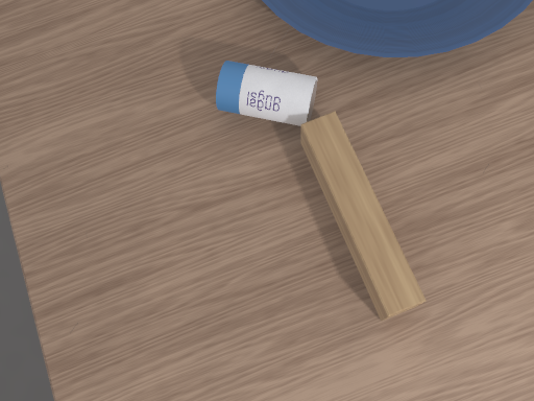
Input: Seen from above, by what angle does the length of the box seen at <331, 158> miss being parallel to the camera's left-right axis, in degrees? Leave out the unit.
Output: 68
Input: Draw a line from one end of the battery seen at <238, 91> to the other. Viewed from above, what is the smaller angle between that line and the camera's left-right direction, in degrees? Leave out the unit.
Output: 14
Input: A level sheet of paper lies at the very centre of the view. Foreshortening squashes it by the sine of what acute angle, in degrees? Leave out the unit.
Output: 73
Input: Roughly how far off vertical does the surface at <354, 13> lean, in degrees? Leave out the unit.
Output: 71
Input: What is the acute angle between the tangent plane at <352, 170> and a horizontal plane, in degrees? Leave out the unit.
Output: 0
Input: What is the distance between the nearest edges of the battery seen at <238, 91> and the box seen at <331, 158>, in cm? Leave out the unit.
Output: 0.5
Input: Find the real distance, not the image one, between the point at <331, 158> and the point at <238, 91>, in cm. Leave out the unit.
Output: 7.4
